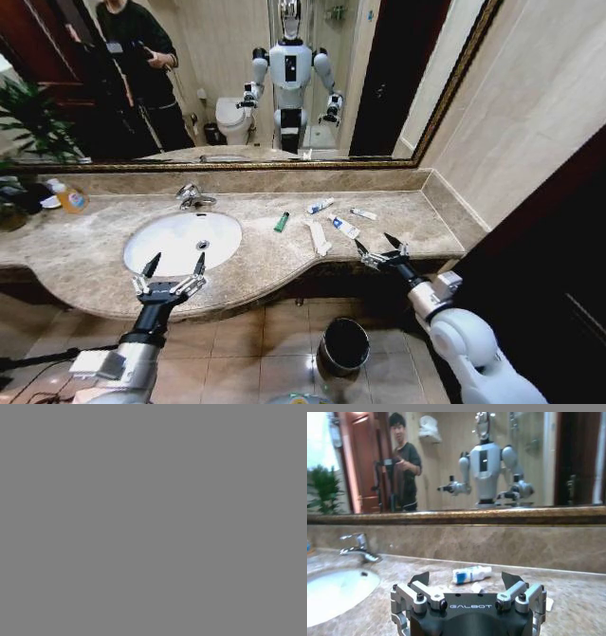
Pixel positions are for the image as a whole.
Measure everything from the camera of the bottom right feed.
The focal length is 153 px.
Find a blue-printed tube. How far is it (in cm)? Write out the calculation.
Location: (470, 574)
Endpoints: (452, 577), (491, 570)
Size in the image = √((491 − 452)² + (577 − 570)²) = 40 px
Actual size ≈ 14.2 cm
Distance = focal length × actual size / size in the image = 153 × 14.2 / 40 = 54.3 cm
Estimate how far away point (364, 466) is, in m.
2.41
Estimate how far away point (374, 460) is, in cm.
233.3
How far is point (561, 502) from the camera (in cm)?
146.4
